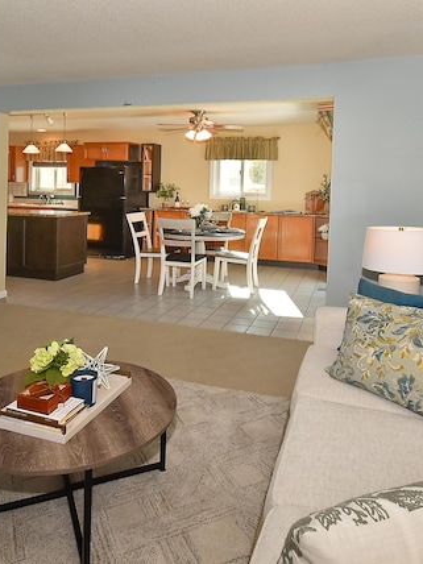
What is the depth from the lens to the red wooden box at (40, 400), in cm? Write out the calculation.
Edges: (17, 395), (67, 399)
True span across the view ≈ 18.1 cm
Span in pixels = √((67 - 17)² + (399 - 395)²) = 50 px
Focal length ≈ 540 px
Depth = focal length × true span / span in pixels = 540 × 18.1 / 50 = 195.5 cm
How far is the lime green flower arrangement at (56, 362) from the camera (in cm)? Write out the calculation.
Edges: (29, 361), (86, 361)
True span across the view ≈ 20.8 cm
Span in pixels = 86 - 29 = 57 px
Depth = focal length × true span / span in pixels = 540 × 20.8 / 57 = 197.1 cm
